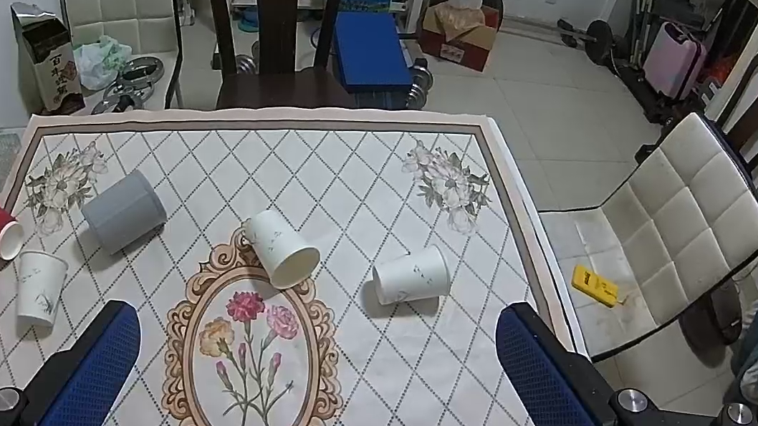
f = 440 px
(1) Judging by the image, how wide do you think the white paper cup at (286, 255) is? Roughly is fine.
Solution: About 2 in, judging by the image.
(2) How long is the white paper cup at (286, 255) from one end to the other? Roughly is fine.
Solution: Approximately 4 in.
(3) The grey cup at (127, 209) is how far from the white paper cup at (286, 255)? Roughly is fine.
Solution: I get 9 in.
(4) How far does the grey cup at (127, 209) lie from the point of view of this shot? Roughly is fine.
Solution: The depth is 21 in.
